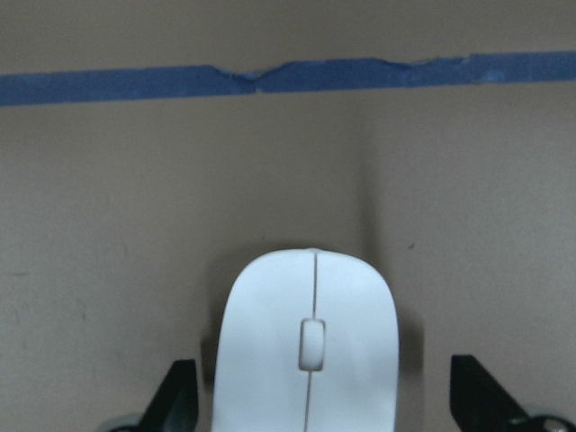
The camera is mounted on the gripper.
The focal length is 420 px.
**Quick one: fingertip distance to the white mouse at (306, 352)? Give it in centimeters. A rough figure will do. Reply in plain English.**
3 centimetres, roughly.

